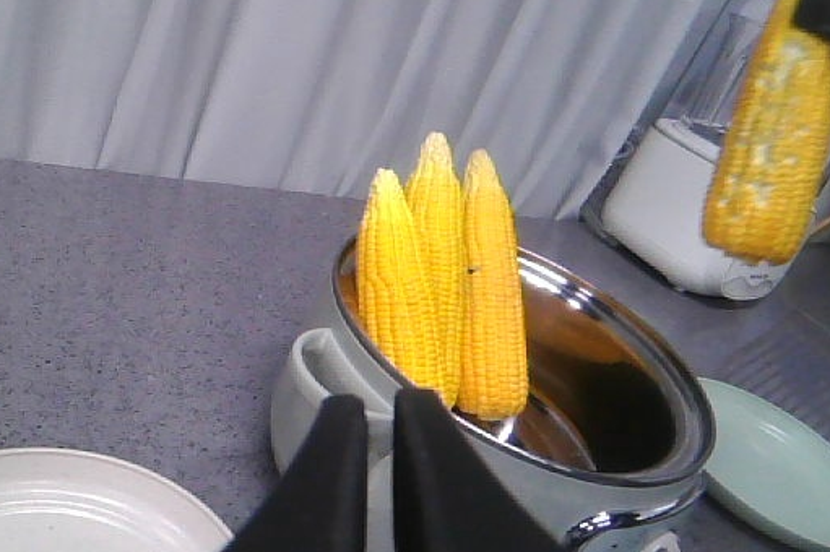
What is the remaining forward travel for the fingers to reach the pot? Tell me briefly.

Approximately 33.5 cm.

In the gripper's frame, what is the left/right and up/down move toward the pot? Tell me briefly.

Correction is 15.6 cm right and 24.7 cm down.

